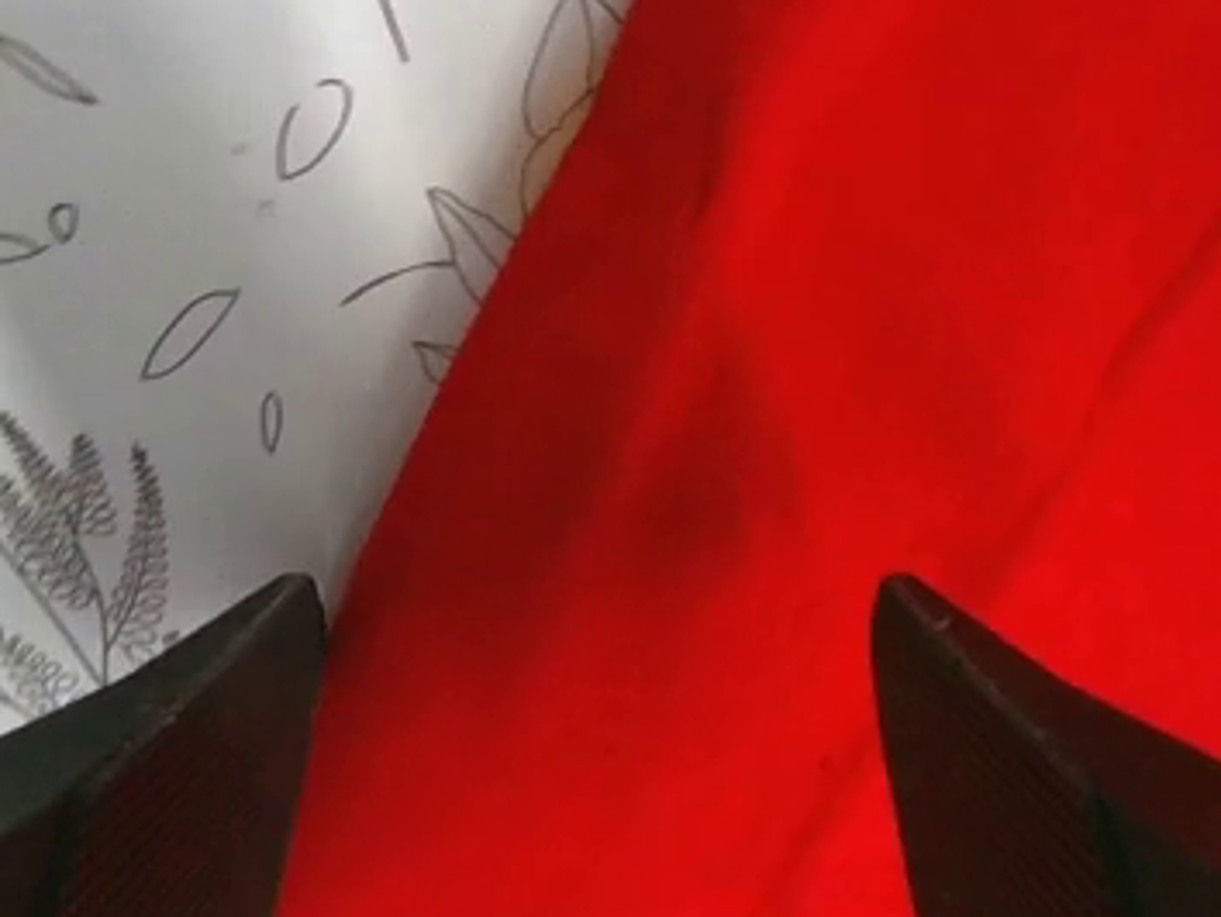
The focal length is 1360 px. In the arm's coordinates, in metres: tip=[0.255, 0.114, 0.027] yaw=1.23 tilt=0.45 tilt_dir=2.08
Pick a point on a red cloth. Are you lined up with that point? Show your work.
Red cloth: at (1129, 205)
Going straight down, the gripper lands at: (567, 549)
Offset right in the image ≈ 0.068 m
Offset up in the image ≈ 0.035 m
Image right, in the arm's axes = (cos(yaw), sin(yaw)) = (cos(1.23), sin(1.23)) = (0.334, 0.942)
Image up, in the arm's axes = (-sin(yaw), cos(yaw)) = (-0.942, 0.334)
Move = offset right · image right + offset up · image up = 0.068 · (0.334, 0.942) + 0.035 · (-0.942, 0.334) = (-0.010, 0.076) m
Target = tip + move = (0.255, 0.114) + (-0.010, 0.076) = (0.245, 0.190) m
Length of the move = √((-0.010)² + 0.076²) = 0.077 m
Lined up (within 0.02 m)? 0.077 ≥ 0.02, so no
